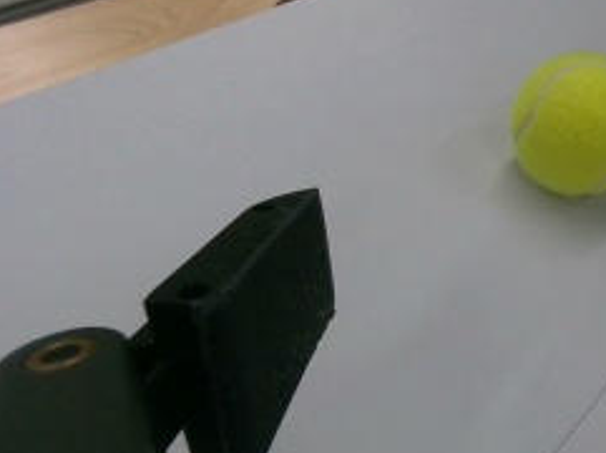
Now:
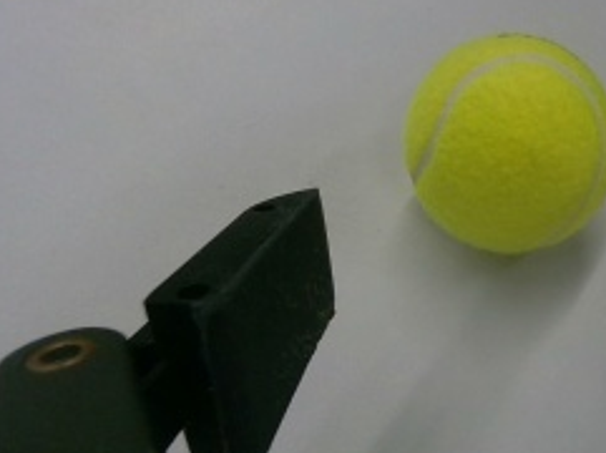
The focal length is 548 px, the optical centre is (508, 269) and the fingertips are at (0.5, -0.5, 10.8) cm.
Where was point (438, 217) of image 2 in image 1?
[529, 163]
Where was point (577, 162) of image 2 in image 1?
out of view
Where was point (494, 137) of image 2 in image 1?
[573, 107]
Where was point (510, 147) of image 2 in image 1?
[582, 113]
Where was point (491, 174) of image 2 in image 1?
[569, 130]
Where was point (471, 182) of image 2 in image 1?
[555, 135]
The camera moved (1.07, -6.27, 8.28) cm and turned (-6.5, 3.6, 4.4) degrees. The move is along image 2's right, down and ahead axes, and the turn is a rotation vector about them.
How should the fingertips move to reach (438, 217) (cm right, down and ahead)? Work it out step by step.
Same point in image 1: (529, 163)
Lens distortion: small
Corrected for the turn = (529, 163) rotated by (6.5, -3.6, -4.4) degrees = (484, 97)
Parallax in y = 97 - 217 = -120 px
Pixels from centre = 97 - 269 = -172 px
Depth = (focal length * move down - pixels from centre * move ahead) / parallax = (548 * (-6.27) - (-172) * 8.28) / (-120) = (-3435.96 - (-1424.16)) / (-120) = -2011.8 / (-120) = 16.8 cm
Right of the camera = (x - centre x) * depth / focal length = (438 - 508) * 16.8 / 548 = -2.1 cm
Down from the camera = (y - centre y) * depth / focal length = (217 - 269) * 16.8 / 548 = -1.6 cm
Offset = (right, down, depth) - fingertips = (-2.1, -1.6, 16.8) - (0.5, -0.5, 10.8) = (-2.6, -1.1, 6.0) cm
Between the fingers? no
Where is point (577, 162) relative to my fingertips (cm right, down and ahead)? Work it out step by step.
Same point in image 1: out of view, so can't triangulate
Estimated depth ~ 14.9 cm
Right of the camera = (x - centre x) * depth / focal length = (577 - 508) * 14.9 / 548 = 1.9 cm
Down from the camera = (y - centre y) * depth / focal length = (162 - 269) * 14.9 / 548 = -2.9 cm
Offset = (right, down, depth) - fingertips = (1.9, -2.9, 14.9) - (0.5, -0.5, 10.8) = (1.4, -2.4, 4.1) cm
Between the fingers? no
